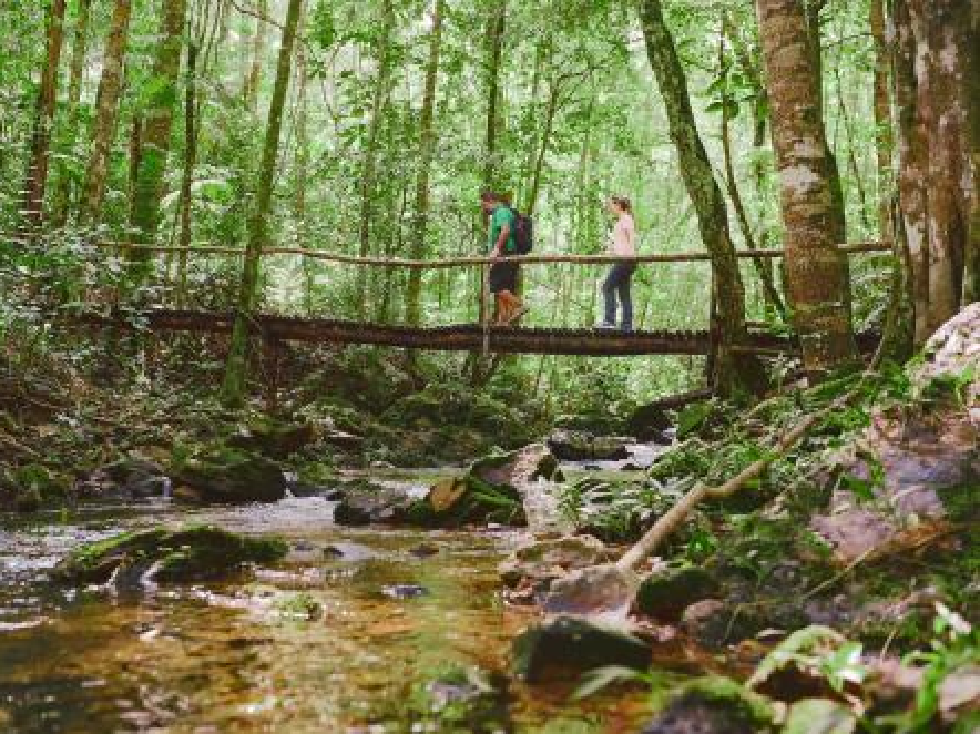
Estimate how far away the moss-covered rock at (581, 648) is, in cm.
249.6
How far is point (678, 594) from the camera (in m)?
3.04
